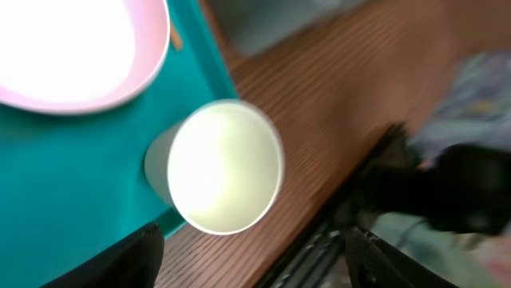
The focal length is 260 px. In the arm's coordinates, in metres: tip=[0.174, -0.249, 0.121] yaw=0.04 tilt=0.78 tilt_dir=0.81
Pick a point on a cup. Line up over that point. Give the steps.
Cup: pixel (227, 184)
Going straight down, the gripper lands at: (191, 210)
Gap right in the picture: about 0.041 m
Gap up in the picture: about 0.009 m
Picture right, in the arm's axes = (cos(yaw), sin(yaw)) = (cos(0.04), sin(0.04)) = (0.999, 0.040)
Picture up, in the arm's axes = (-sin(yaw), cos(yaw)) = (-0.040, 0.999)
Move = gap right * picture right + gap up * picture up = 0.041 * (0.999, 0.040) + 0.009 * (-0.040, 0.999) = (0.041, 0.011) m
Goal = tip + move = (0.174, -0.249) + (0.041, 0.011) = (0.215, -0.238) m
Length of the move = sqrt(0.041^2 + 0.011^2) = 0.042 m
Lined up before the move (within 0.02 m)? 0.042 >= 0.02, so no
